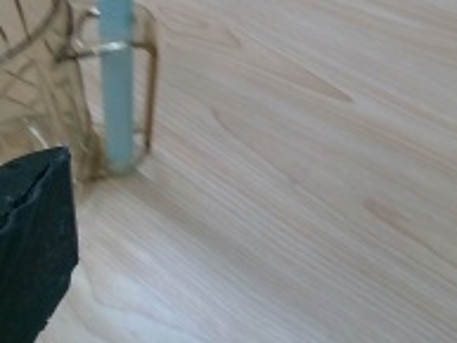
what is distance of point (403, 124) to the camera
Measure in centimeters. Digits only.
27.0
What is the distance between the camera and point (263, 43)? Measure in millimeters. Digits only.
301
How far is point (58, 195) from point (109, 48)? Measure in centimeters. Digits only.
10.9
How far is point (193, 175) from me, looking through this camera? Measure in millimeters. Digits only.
248
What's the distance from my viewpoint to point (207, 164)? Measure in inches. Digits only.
9.9
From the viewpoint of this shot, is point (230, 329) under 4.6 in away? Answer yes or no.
no
